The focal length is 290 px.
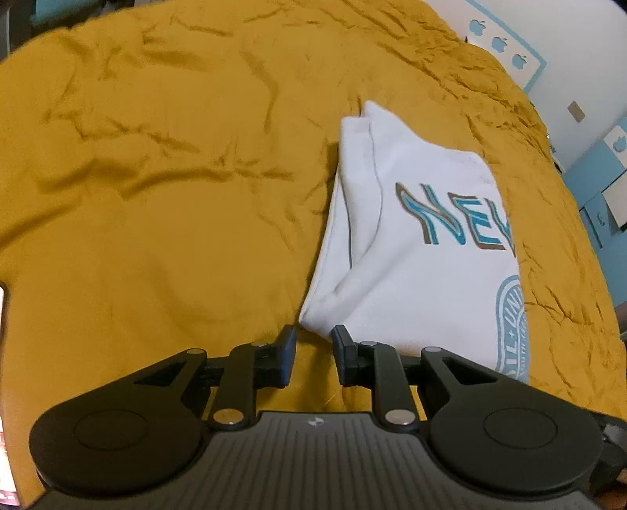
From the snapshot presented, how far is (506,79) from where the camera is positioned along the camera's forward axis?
96.7 centimetres

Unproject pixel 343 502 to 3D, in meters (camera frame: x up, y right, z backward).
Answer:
(-0.041, 0.005, -0.037)

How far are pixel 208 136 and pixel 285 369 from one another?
21.5 centimetres

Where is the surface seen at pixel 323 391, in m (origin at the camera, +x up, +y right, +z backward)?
(-0.073, 0.006, -0.154)

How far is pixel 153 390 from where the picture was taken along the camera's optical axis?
0.212 ft

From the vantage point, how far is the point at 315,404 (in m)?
0.148

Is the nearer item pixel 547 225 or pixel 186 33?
pixel 186 33

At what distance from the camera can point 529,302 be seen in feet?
0.987

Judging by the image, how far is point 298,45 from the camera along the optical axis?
0.438 meters

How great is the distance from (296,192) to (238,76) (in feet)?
0.649

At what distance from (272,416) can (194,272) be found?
12.2 centimetres

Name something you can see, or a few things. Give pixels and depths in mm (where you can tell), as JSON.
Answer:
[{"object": "yellow bedspread", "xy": [156, 195], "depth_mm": 184}, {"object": "white T-shirt", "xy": [423, 250]}]

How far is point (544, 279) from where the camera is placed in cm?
35.1

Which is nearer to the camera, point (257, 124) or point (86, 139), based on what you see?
point (86, 139)

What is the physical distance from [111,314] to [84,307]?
0.060 feet

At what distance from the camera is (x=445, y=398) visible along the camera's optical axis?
68mm

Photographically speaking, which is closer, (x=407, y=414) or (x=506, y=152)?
(x=407, y=414)

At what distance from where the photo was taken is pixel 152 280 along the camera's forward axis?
0.150 metres
